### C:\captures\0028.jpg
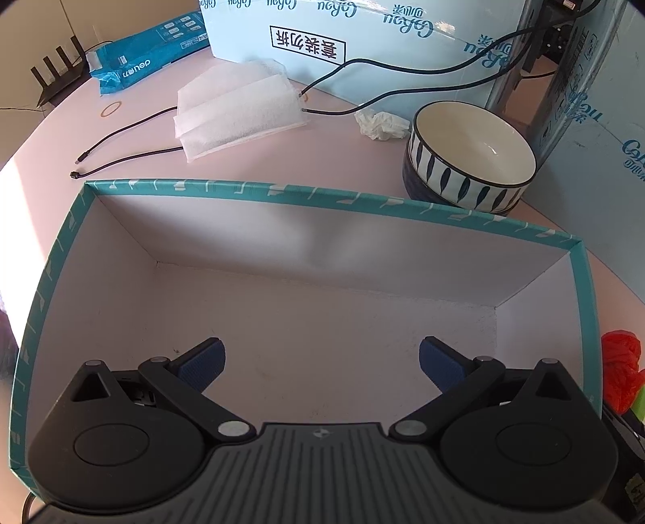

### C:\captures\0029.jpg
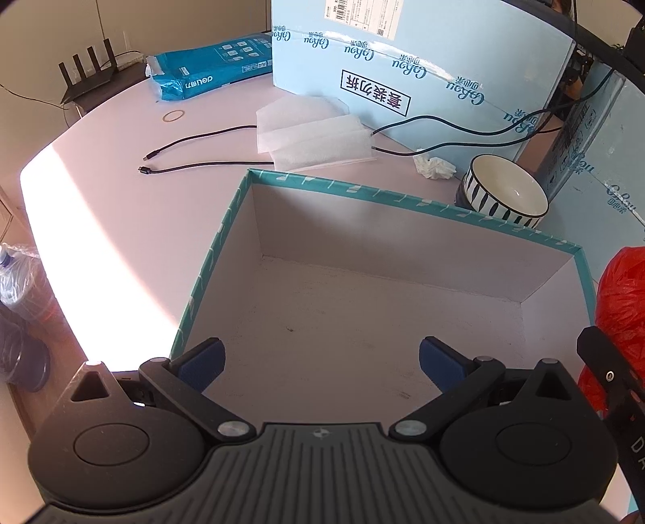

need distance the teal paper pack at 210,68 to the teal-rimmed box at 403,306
around 59.2 centimeters
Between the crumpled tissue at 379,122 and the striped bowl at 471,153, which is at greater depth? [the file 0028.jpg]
the crumpled tissue
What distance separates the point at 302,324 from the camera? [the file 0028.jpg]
around 22.5 centimeters
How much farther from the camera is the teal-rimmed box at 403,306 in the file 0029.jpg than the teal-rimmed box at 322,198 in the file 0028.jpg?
15.6 centimeters
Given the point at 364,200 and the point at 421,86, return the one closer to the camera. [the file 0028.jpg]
the point at 364,200
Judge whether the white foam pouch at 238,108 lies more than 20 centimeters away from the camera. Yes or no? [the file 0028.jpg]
yes
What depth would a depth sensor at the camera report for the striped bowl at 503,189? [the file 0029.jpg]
around 33.2 centimeters
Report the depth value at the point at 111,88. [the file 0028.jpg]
around 38.5 centimeters
